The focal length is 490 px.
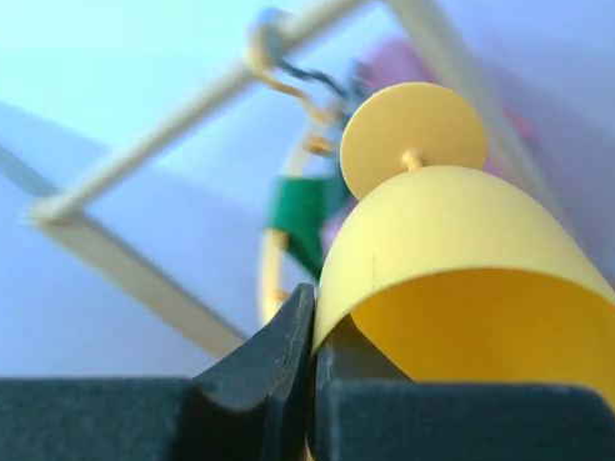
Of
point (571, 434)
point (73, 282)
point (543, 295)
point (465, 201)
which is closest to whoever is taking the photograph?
point (571, 434)

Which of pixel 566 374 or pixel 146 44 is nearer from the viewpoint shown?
pixel 566 374

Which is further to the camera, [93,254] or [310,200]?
[93,254]

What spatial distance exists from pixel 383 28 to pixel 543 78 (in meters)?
0.209

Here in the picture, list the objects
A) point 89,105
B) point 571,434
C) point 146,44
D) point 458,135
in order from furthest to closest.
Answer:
point 89,105, point 146,44, point 458,135, point 571,434

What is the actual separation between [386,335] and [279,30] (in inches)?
10.30

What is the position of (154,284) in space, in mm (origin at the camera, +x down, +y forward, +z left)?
(76, 696, 214)

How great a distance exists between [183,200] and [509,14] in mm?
592

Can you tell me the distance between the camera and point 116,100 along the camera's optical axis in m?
0.726

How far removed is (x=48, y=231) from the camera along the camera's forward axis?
2.037 feet

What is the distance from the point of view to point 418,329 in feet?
0.552

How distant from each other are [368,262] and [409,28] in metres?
0.253

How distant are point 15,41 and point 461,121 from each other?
73.9 centimetres

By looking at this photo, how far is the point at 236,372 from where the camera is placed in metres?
0.082

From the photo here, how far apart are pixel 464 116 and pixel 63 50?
2.236 feet

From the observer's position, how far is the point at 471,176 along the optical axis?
13.7cm

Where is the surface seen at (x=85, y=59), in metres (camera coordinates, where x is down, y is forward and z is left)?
(-0.237, 0.690, 0.306)

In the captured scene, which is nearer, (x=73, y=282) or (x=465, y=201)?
(x=465, y=201)

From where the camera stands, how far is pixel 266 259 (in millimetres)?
329

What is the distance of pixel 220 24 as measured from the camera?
595mm

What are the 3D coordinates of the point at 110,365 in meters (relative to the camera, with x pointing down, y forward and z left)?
(0.268, 0.986, 0.390)

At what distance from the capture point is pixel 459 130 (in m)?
0.177

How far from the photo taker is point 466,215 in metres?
0.115
